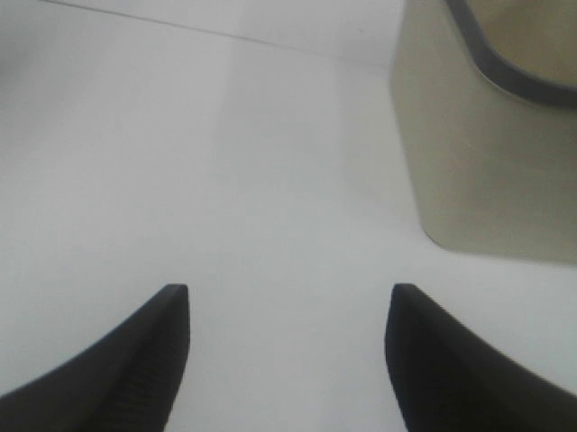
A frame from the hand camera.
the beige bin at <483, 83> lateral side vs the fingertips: right
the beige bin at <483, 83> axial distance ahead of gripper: 25.7 cm
